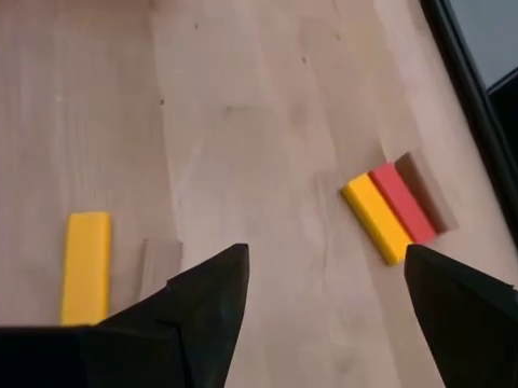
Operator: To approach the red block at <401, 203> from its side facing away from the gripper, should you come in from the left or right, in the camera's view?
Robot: right
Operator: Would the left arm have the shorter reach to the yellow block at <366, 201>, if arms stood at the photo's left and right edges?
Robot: no
